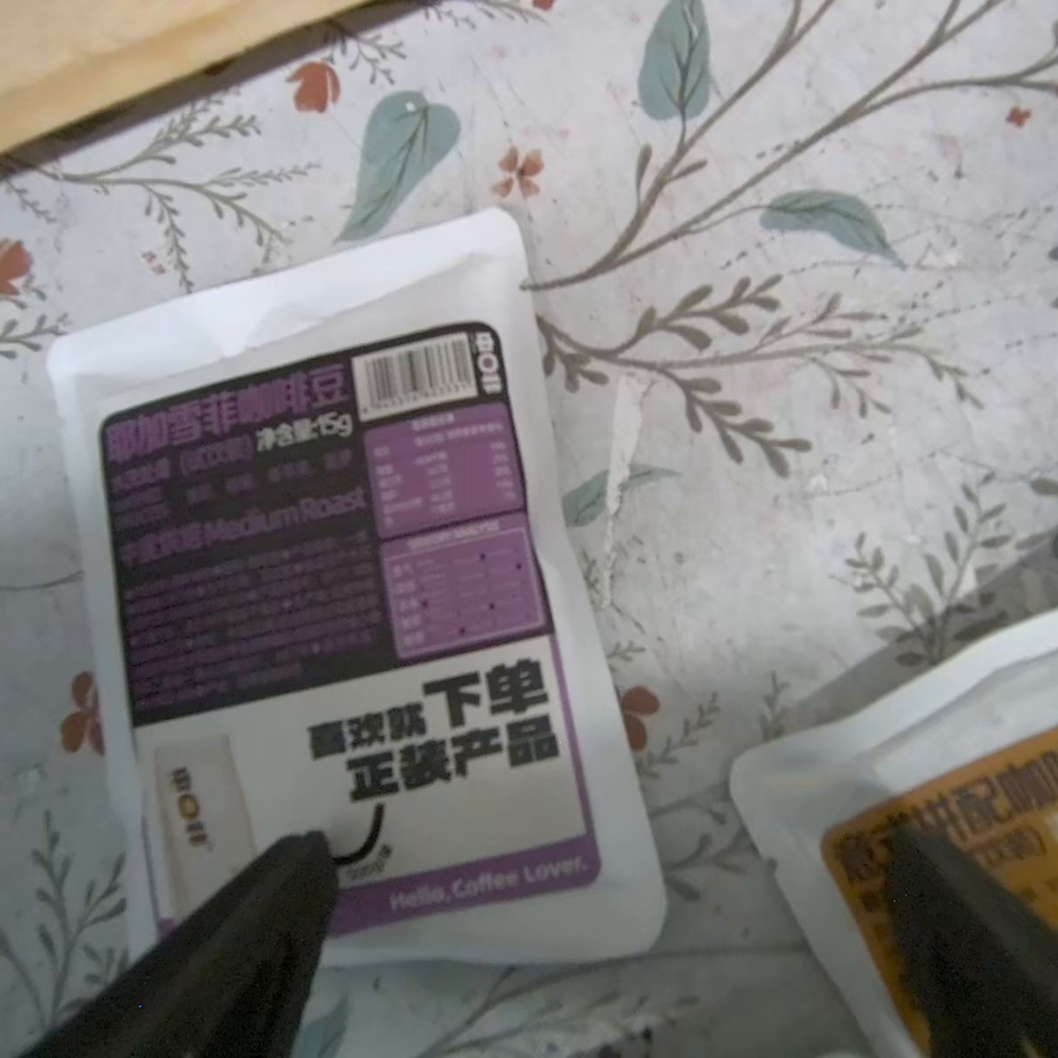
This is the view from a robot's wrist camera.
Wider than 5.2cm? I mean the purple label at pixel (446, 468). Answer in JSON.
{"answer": false}

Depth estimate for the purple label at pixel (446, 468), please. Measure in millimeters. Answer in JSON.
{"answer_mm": 103}

